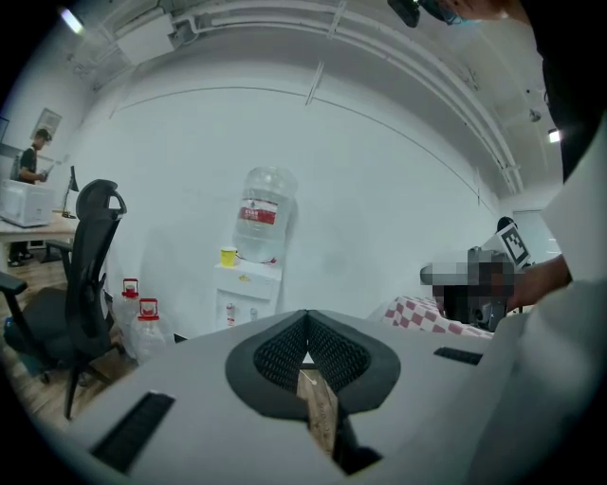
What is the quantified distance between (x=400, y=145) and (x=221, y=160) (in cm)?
143.9

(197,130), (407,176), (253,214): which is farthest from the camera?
(407,176)

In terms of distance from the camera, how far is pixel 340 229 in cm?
92.1

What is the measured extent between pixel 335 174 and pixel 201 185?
2.940 ft

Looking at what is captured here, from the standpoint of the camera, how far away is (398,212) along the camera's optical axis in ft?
3.21

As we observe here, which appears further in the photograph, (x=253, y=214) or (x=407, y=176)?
(x=407, y=176)

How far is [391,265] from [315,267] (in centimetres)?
59.4

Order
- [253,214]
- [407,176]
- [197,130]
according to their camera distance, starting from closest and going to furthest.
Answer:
1. [253,214]
2. [197,130]
3. [407,176]

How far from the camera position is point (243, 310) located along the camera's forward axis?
60.1 cm

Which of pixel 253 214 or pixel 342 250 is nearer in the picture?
pixel 253 214

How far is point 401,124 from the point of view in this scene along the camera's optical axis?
3.199ft

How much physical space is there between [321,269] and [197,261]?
0.82 m

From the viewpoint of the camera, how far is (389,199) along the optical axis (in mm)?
965

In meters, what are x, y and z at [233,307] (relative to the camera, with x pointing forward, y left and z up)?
(0.594, 0.331, -0.306)

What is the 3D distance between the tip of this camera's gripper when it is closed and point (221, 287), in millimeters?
592

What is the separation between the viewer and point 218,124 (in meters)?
0.78

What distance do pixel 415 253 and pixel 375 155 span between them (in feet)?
2.81

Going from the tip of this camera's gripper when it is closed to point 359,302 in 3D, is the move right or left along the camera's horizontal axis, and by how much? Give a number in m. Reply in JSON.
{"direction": "right", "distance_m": 0.395}

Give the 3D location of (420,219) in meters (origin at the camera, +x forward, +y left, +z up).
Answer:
(1.015, -0.985, 0.195)

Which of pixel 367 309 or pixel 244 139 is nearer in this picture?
pixel 244 139

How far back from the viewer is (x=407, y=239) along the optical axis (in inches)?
39.34

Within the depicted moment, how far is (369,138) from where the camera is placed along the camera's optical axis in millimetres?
931

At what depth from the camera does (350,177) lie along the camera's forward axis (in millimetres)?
918

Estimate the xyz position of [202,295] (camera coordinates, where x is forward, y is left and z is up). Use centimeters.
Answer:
(81.4, 68.9, -35.9)

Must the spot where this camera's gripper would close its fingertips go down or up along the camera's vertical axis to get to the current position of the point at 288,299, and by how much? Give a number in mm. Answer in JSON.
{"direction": "down", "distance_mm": 325}

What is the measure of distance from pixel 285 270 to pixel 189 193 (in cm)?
83.0

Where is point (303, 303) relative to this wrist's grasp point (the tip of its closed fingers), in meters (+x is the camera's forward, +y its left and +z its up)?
(0.797, 0.013, -0.357)
